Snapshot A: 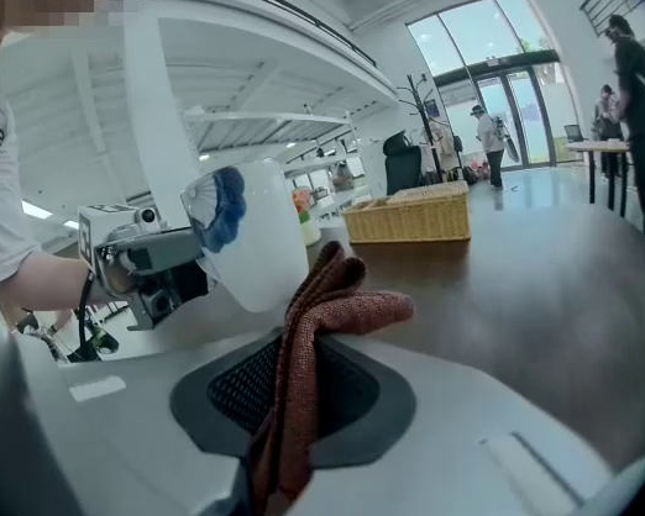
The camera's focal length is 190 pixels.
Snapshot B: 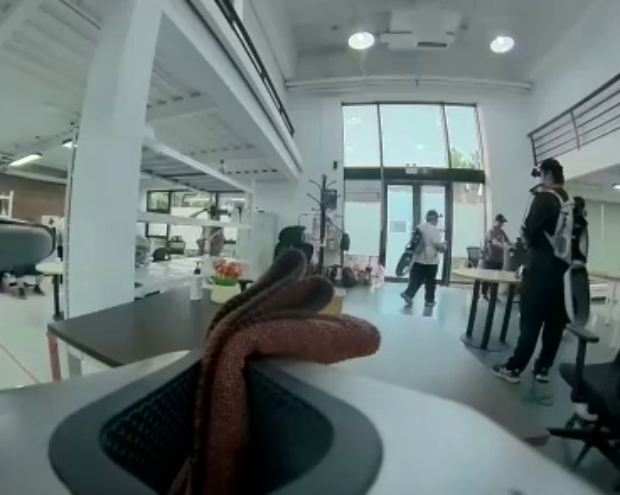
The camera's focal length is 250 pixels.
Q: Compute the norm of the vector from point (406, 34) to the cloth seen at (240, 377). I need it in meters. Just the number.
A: 6.129
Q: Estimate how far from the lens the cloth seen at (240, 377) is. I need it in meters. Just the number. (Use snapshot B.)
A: 0.090
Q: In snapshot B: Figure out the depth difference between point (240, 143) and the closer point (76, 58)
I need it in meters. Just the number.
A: 2.773
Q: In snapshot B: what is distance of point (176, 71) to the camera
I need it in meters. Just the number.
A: 1.905
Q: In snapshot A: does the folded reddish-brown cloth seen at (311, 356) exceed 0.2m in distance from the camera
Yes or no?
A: no
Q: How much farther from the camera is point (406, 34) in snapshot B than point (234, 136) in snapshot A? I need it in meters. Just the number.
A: 2.882
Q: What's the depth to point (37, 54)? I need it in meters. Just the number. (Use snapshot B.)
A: 1.063
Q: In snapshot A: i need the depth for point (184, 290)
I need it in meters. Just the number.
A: 0.194
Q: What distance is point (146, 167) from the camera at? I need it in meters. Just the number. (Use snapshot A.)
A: 0.620
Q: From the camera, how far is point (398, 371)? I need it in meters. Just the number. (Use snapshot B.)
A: 0.637
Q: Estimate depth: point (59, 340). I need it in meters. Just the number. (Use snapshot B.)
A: 0.467
